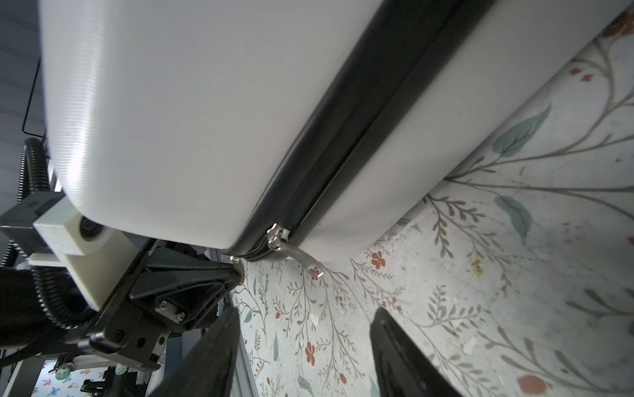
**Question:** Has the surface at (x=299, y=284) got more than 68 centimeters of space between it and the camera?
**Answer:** No.

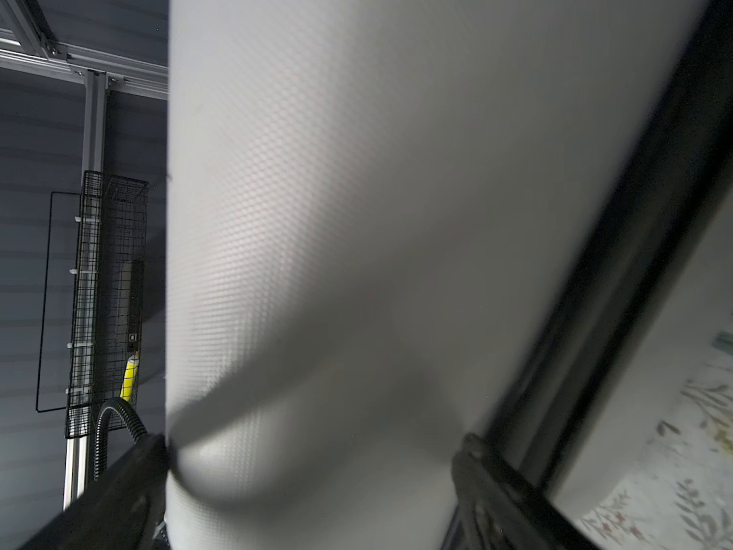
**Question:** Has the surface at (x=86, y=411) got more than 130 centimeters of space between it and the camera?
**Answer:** No.

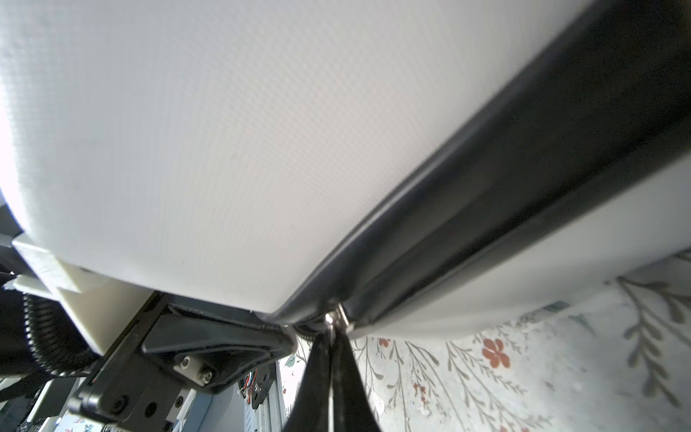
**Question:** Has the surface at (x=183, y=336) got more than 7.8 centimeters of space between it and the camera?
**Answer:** Yes.

